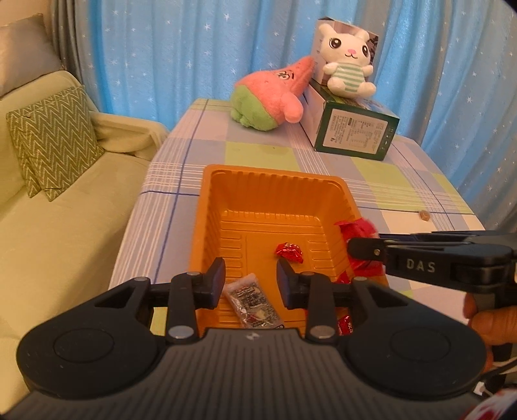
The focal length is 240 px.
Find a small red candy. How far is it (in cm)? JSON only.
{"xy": [286, 250], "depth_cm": 31.4}
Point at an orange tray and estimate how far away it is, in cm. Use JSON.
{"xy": [250, 210], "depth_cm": 37.3}
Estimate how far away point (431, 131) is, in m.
0.764
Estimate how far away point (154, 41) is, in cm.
79.7
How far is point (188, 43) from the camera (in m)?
0.775
